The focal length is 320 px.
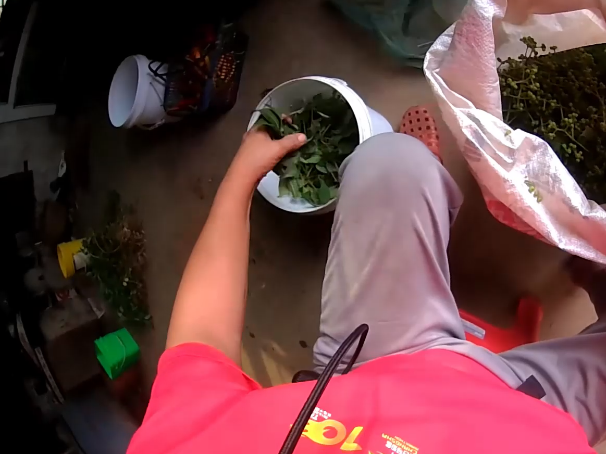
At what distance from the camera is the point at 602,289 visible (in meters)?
0.33

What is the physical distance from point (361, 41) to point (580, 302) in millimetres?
795

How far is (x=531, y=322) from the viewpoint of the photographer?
51.8 centimetres

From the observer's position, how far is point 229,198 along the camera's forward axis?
1.297ft

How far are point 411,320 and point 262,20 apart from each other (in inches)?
35.74

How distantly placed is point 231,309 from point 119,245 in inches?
47.85

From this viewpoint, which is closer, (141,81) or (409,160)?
(409,160)

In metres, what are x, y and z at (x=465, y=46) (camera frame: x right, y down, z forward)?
(0.148, -0.184, 0.248)

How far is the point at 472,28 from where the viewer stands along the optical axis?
0.759ft

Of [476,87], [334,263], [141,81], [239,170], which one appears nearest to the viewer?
[476,87]

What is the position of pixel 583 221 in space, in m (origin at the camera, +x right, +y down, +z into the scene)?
(0.270, -0.014, 0.223)

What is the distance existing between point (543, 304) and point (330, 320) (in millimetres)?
568

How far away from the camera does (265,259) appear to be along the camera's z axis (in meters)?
1.02

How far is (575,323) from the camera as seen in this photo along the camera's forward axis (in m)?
0.47

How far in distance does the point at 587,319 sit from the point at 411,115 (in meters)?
0.59

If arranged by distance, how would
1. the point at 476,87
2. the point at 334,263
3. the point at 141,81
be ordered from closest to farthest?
the point at 476,87, the point at 334,263, the point at 141,81

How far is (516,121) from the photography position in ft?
1.16

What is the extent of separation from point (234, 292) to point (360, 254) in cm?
14.8

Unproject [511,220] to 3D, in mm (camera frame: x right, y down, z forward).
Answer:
(257, -13, 336)

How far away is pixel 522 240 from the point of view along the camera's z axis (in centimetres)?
58.1

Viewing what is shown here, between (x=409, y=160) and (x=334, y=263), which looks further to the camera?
(x=334, y=263)

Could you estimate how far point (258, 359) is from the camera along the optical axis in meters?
1.10
